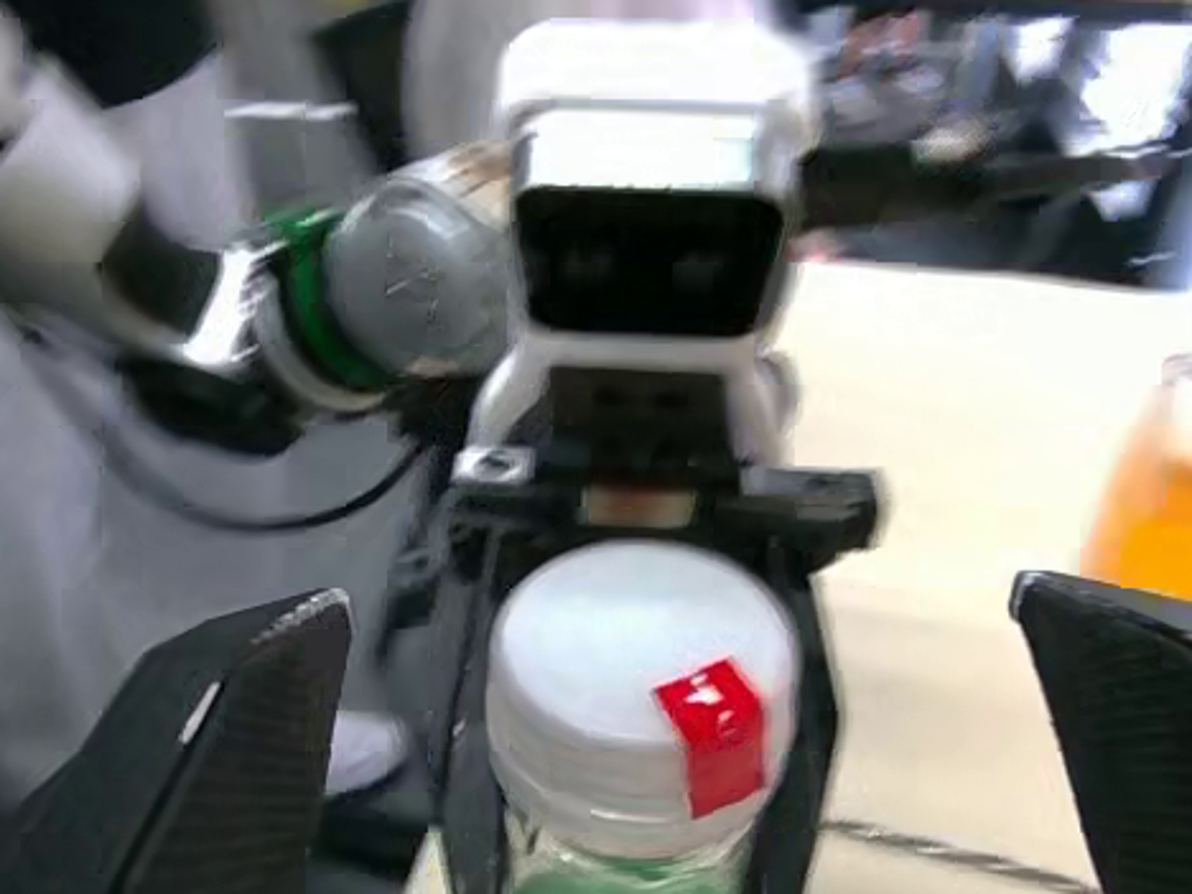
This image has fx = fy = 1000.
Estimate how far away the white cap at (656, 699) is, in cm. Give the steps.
Real span ≈ 3.5 cm
Edges: (487, 690), (795, 707)
Span in pixels = √((795 − 487)² + (707 − 690)²) = 308 px
Depth = focal length × real span ÷ span in pixels = 1000 × 3.5 ÷ 308 = 11.4 cm
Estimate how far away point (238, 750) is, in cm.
7.1
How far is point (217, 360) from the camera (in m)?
0.34
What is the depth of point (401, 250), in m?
0.29
